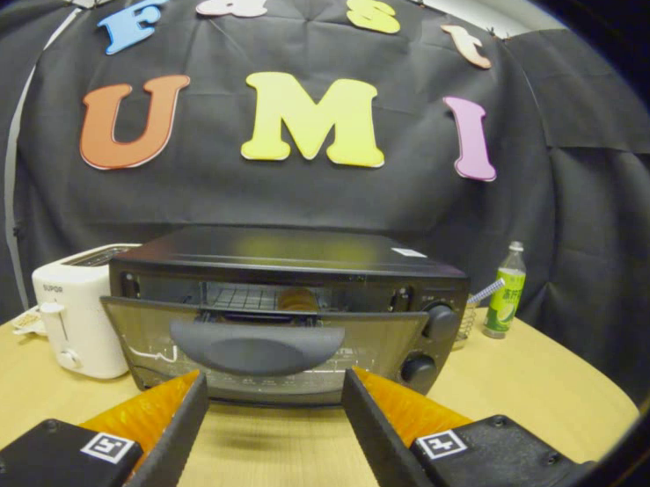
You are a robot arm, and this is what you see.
Work out which of the surface at (395, 390) and the surface at (236, 421) is closer to the camera. Answer: The surface at (395, 390).
Which is nearer in depth, the surface at (324, 61) or the surface at (36, 201)? Answer: The surface at (36, 201).
Which is closest to the camera between the surface at (73, 292) and the surface at (378, 394)? Answer: The surface at (378, 394).
